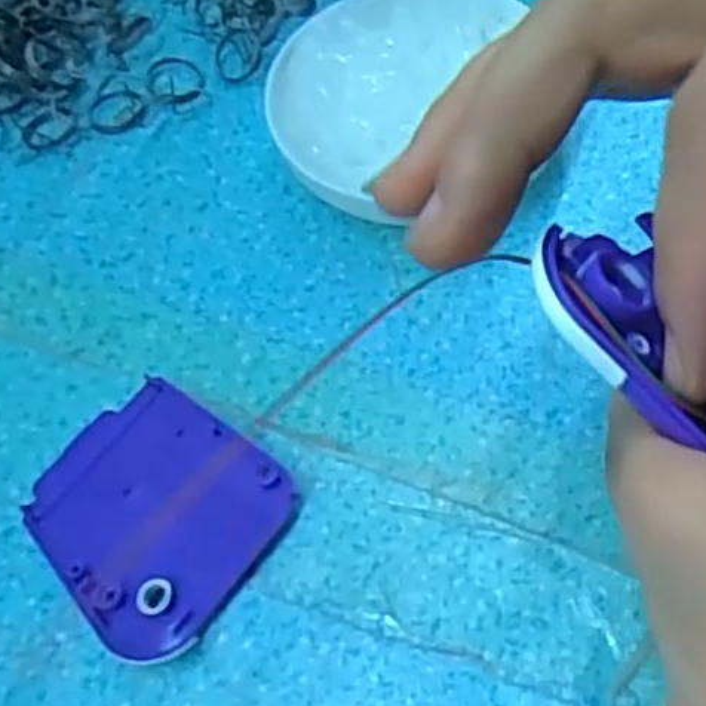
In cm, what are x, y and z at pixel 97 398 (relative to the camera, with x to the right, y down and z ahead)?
(-6.7, 1.1, 26.2)

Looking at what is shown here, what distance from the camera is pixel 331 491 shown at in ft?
0.779

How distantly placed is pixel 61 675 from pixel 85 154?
0.518ft

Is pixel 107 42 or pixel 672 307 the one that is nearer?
pixel 672 307

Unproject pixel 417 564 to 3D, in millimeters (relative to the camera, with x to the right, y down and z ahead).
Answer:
(16, 50, 226)

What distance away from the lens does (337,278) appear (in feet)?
0.886

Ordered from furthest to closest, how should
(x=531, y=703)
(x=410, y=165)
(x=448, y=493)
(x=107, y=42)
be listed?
(x=107, y=42)
(x=448, y=493)
(x=531, y=703)
(x=410, y=165)

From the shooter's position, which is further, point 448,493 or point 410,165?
point 448,493

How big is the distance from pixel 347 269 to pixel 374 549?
0.274 ft

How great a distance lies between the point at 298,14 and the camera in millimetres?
321

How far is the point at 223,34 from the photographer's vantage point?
32.1 cm

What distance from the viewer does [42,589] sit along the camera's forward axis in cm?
24.0

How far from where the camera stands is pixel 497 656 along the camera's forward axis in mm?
213

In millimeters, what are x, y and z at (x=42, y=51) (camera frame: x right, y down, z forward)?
(-102, -102, 320)

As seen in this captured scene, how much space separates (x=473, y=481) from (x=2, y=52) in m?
0.212

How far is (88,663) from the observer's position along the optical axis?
0.752 feet

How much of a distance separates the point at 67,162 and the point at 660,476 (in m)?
0.236

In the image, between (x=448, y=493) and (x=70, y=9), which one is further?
(x=70, y=9)

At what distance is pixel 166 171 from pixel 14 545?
119 millimetres

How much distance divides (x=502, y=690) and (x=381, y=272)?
11.8cm

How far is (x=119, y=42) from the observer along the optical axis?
32.7 cm

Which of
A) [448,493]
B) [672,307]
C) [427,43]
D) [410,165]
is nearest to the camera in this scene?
[672,307]

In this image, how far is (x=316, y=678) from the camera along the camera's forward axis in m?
0.218
